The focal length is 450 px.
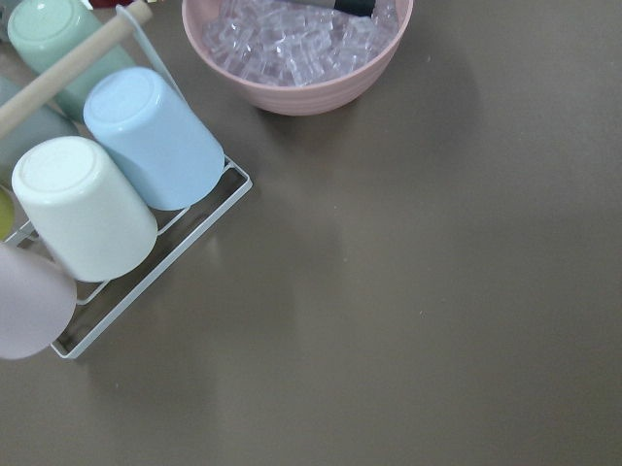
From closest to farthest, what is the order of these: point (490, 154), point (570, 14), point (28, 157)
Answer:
point (28, 157), point (490, 154), point (570, 14)

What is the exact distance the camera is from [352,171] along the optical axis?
0.434 meters

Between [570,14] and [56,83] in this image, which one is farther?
[570,14]

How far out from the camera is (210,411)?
37.3 centimetres

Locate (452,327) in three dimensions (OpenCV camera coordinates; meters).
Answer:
(0.118, 0.077, 0.379)

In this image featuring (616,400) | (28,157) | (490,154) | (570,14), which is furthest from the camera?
(570,14)

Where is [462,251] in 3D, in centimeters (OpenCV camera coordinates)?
(13.3, 1.4, 40.0)

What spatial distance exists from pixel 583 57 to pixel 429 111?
16.9cm

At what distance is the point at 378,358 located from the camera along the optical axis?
376 mm

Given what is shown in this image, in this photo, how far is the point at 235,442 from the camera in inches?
14.30

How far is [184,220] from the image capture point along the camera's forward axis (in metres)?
0.429

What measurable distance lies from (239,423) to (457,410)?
175 millimetres

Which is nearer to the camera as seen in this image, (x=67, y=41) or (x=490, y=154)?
(x=67, y=41)

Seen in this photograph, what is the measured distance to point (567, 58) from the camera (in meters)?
0.456

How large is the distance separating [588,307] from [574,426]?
97 millimetres

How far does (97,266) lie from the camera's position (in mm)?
312

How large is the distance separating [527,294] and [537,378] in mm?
68

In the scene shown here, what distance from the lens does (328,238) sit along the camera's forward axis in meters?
0.414

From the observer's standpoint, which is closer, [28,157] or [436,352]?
[28,157]

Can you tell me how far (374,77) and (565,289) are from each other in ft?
0.801

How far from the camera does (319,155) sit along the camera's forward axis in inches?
17.41

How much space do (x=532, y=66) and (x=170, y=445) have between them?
1.603 ft

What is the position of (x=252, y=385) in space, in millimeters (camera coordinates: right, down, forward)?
(-49, 125, 377)
